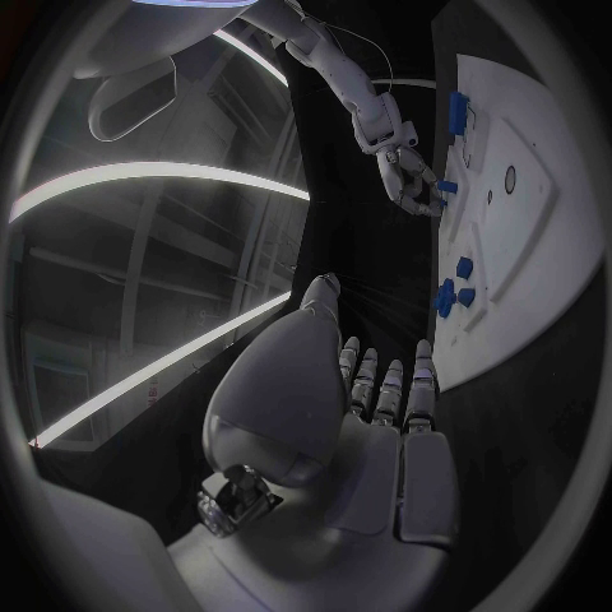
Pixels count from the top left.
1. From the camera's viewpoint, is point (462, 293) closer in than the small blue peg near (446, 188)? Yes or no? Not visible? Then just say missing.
Yes.
